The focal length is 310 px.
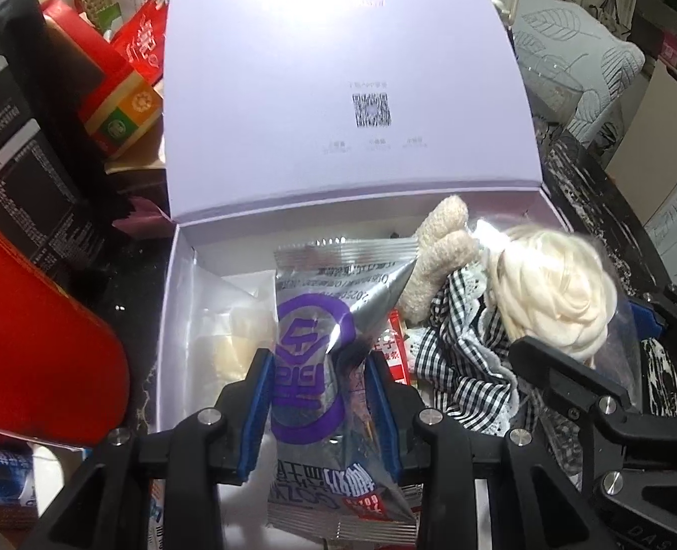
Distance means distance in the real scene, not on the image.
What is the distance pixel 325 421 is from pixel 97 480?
0.211ft

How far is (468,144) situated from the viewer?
0.497 feet

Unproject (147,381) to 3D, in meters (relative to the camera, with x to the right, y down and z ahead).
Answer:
(-0.117, 0.067, 0.157)

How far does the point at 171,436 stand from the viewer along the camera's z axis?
0.063 meters

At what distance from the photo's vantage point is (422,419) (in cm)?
7.6

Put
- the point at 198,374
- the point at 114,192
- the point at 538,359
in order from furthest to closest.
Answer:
1. the point at 114,192
2. the point at 198,374
3. the point at 538,359

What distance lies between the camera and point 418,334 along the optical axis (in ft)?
0.486

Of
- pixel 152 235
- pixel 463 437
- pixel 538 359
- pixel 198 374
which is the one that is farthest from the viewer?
pixel 152 235

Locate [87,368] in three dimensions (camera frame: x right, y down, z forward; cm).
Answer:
(-12.8, 4.8, 11.4)

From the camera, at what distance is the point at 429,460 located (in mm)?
65

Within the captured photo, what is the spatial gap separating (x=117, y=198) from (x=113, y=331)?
93 mm

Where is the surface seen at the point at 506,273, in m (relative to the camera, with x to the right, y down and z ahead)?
(0.072, -0.001, 0.118)

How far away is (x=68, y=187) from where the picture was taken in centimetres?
12.9

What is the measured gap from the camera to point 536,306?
4.29 inches

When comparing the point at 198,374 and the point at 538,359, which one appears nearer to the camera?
the point at 538,359

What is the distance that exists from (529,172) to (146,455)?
227 millimetres

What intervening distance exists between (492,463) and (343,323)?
2.38 inches

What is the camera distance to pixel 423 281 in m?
0.143

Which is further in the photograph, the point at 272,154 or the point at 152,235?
the point at 152,235

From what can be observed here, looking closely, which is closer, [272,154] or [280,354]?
[280,354]

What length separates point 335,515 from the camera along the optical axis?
0.247 feet

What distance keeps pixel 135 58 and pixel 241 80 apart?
165 millimetres

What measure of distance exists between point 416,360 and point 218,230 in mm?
120
